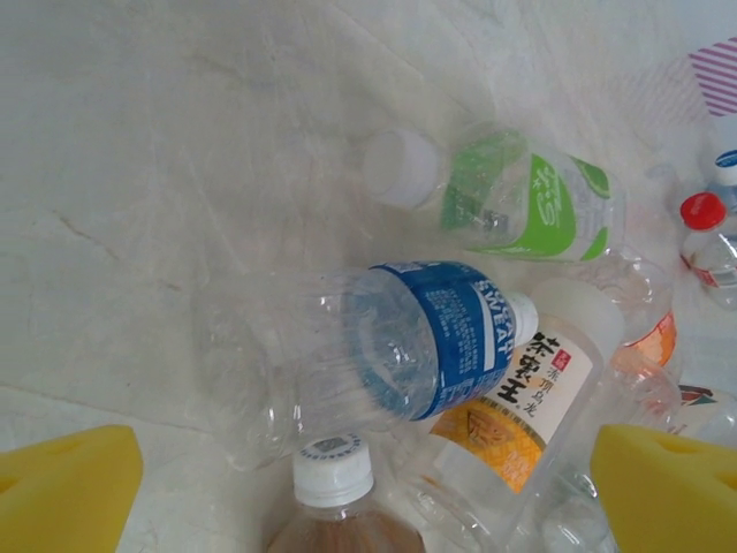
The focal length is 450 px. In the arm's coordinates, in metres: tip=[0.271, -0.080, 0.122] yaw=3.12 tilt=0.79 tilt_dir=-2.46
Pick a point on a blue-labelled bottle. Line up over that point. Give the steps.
Blue-labelled bottle: at (311, 356)
Spot straight below the gripper: (212, 380)
Error right in the image: about 0.019 m
Error up in the image: about 0.011 m
Image right, in the arm's axes = (cos(yaw), sin(yaw)) = (cos(3.12), sin(3.12)) = (-1.000, 0.022)
Image up, in the arm's axes = (-sin(yaw), cos(yaw)) = (-0.022, -1.000)
Move = error right * image right + error up * image up = 0.019 * (-1.000, 0.022) + 0.011 * (-0.022, -1.000) = (-0.019, -0.011) m
New position = tip + move = (0.271, -0.080) + (-0.019, -0.011) = (0.252, -0.091) m
Length of the move = sqrt((-0.019)^2 + (-0.011)^2) = 0.022 m
Already lined up (within 0.02 m)? 0.022 >= 0.02, so no
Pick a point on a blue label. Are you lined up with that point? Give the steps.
Blue label: at (466, 310)
Spot straight below the gripper: (212, 380)
Error right in the image: about 0.085 m
Error up in the image: about 0.024 m
Image right, in the arm's axes = (cos(yaw), sin(yaw)) = (cos(3.12), sin(3.12)) = (-1.000, 0.022)
Image up, in the arm's axes = (-sin(yaw), cos(yaw)) = (-0.022, -1.000)
Move = error right * image right + error up * image up = 0.085 * (-1.000, 0.022) + 0.024 * (-0.022, -1.000) = (-0.086, -0.022) m
New position = tip + move = (0.271, -0.080) + (-0.086, -0.022) = (0.185, -0.102) m
Length of the move = sqrt((-0.086)^2 + (-0.022)^2) = 0.089 m
Lined up (within 0.02 m)? 0.089 >= 0.02, so no
